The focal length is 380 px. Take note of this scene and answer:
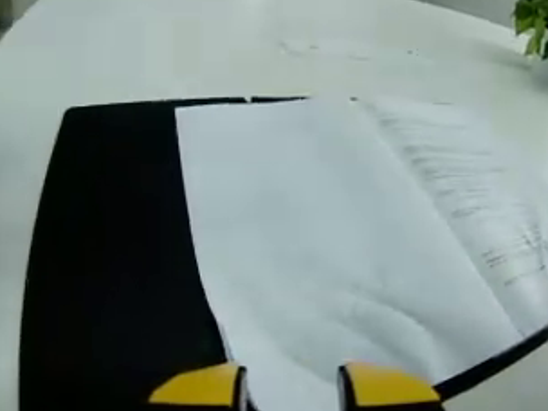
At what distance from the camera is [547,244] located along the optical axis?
0.882 ft

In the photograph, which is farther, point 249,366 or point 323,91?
point 323,91

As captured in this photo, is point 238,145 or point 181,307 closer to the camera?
point 181,307

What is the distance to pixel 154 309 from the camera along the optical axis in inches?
7.90

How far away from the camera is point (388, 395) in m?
0.088

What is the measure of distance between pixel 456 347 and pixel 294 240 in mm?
125

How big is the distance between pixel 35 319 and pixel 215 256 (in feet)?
0.388

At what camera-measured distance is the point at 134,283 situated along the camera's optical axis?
0.689ft

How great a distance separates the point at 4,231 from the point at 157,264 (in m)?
0.118

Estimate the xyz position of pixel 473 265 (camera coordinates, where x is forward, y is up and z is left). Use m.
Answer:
(0.246, -0.045, -0.143)

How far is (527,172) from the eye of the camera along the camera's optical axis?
0.358 metres

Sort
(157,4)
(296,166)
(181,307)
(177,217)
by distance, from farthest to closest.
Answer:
1. (157,4)
2. (296,166)
3. (177,217)
4. (181,307)

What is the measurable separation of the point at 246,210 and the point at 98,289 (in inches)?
4.49

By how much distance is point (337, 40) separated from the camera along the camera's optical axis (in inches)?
22.75

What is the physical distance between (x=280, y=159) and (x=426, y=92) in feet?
0.953

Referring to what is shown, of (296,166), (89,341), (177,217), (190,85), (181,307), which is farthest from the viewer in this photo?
(190,85)

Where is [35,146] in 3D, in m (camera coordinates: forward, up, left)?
(0.282, 0.049, 0.209)

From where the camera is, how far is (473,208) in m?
0.292

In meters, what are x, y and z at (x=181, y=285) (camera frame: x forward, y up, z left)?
(0.214, -0.047, 0.054)

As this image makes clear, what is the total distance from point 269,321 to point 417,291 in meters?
0.097

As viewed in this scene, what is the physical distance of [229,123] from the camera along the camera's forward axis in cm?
33.9

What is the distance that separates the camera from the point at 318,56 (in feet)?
1.654
